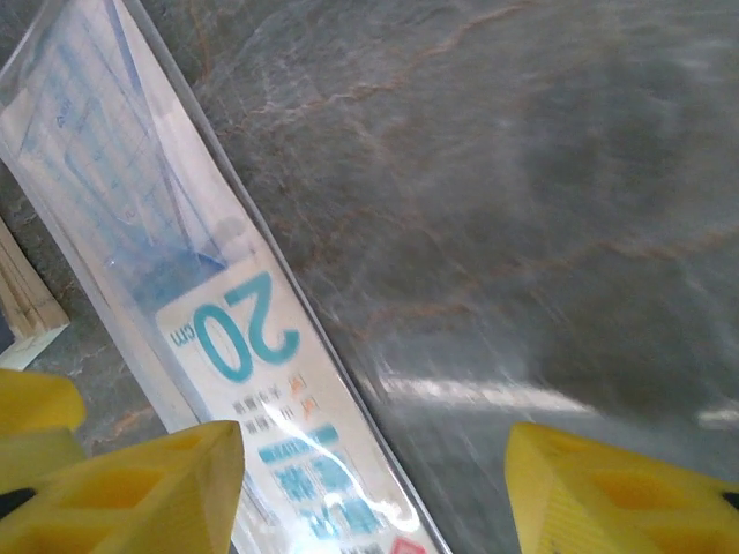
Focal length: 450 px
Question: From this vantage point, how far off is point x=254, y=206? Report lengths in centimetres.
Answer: around 12.5 cm

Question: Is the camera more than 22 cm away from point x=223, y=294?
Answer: no

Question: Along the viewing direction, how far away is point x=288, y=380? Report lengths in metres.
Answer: around 0.129 m

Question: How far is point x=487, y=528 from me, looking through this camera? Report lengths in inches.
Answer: around 4.9 in

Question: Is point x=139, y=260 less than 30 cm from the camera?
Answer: yes

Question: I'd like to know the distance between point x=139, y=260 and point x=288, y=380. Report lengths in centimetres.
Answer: around 6.8 cm

